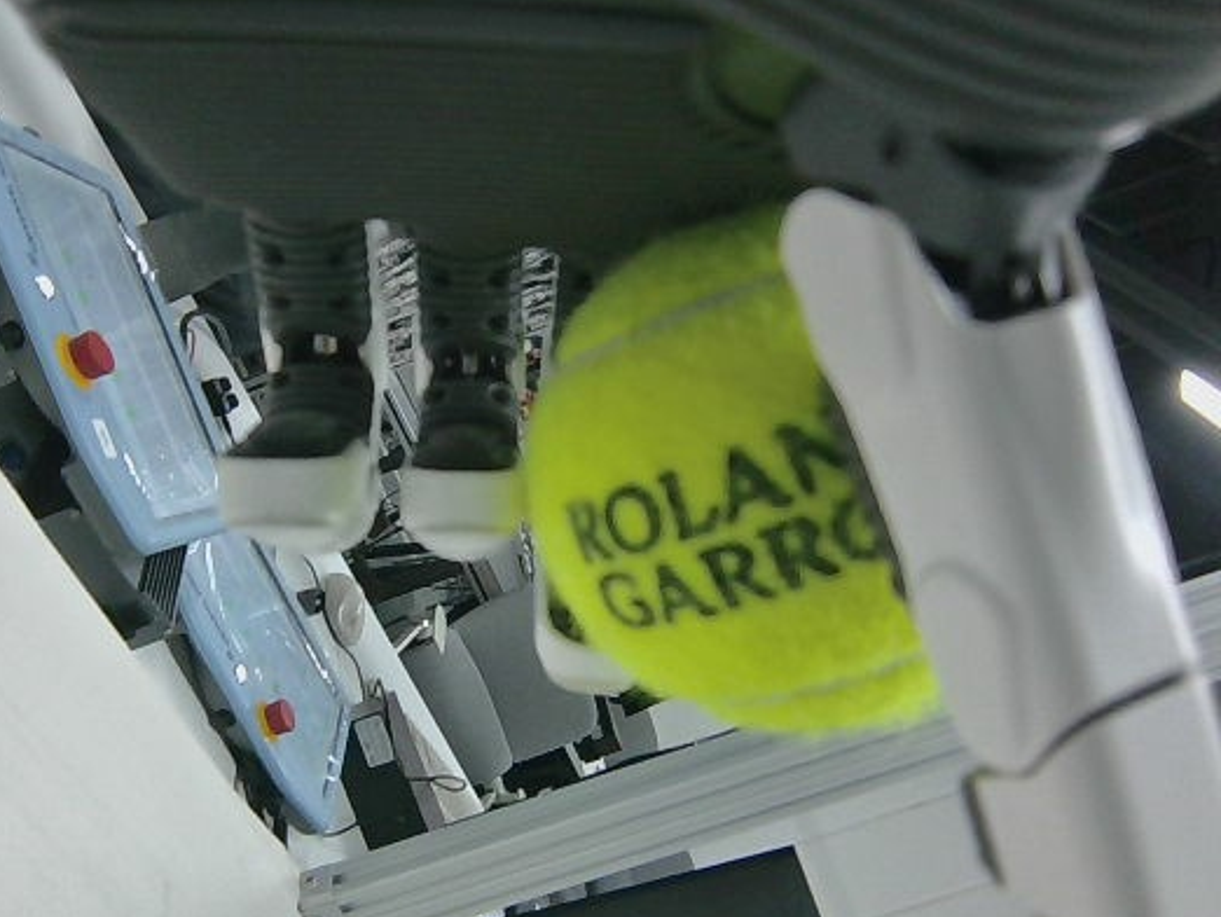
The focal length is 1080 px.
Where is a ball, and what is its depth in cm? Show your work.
Position in the image: (733, 520)
Opposite edges: (621, 268), (770, 731)
Size in the image = √((770 − 621)² + (731 − 268)²) = 486 px
Real size ≈ 5.1 cm
Distance from the camera = focal length × real size ÷ size in the image = 1080 × 5.1 ÷ 486 = 11.3 cm
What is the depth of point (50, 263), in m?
0.69
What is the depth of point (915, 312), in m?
0.08
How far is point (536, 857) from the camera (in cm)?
68.0
